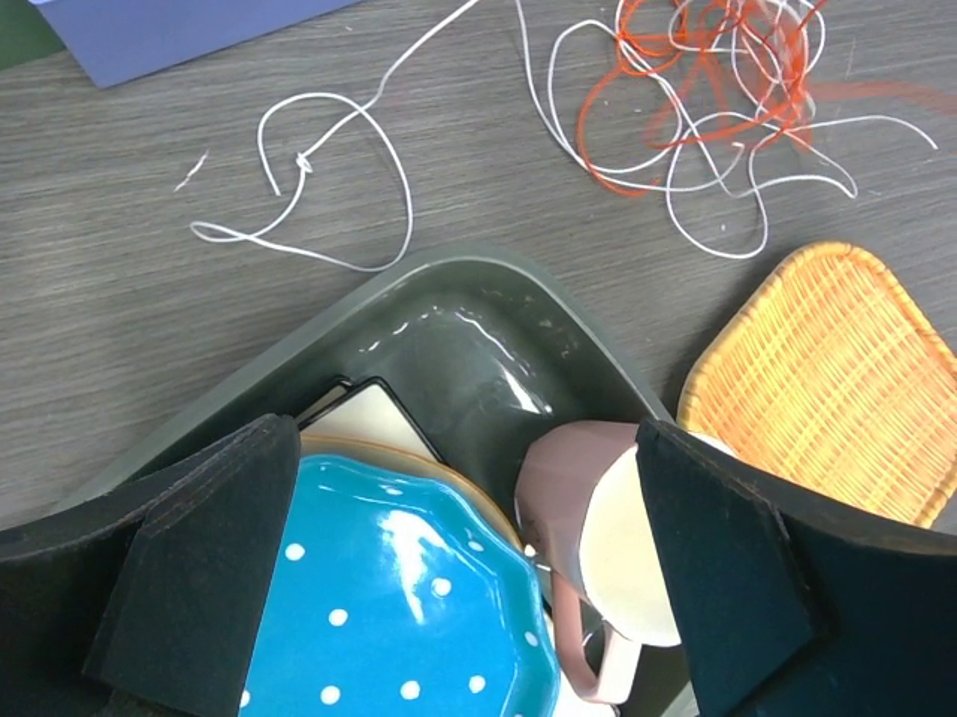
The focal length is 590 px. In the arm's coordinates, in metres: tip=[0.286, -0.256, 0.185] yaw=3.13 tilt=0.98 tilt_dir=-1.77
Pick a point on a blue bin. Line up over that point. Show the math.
Blue bin: pixel (121, 41)
Where the gripper would land: (393, 421)
Offset right in the image ≈ -0.119 m
Offset up in the image ≈ 0.162 m
Image right, in the arm's axes = (cos(yaw), sin(yaw)) = (cos(3.13), sin(3.13)) = (-1.000, 0.012)
Image up, in the arm's axes = (-sin(yaw), cos(yaw)) = (-0.012, -1.000)
Move = offset right × image right + offset up × image up = -0.119 × (-1.000, 0.012) + 0.162 × (-0.012, -1.000) = (0.117, -0.163) m
New position = tip + move = (0.286, -0.256) + (0.117, -0.163) = (0.403, -0.419) m
Distance to move = √(0.117² + (-0.163)²) = 0.201 m
Lined up before moving (within 0.02 m)? 0.201 ≥ 0.02, so no
